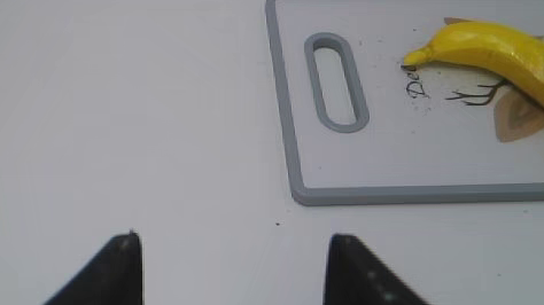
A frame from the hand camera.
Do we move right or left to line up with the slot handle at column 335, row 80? Right.
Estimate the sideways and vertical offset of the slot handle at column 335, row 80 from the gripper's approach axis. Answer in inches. 3.5 inches to the right and 2.1 inches down.
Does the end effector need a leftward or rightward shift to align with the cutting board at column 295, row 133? Right.
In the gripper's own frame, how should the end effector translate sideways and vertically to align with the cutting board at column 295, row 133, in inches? 2.0 inches to the right and 3.1 inches down.
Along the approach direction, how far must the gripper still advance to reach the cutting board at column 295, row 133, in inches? 11.6 inches.
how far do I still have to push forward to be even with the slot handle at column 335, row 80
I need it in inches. 13.8 inches.
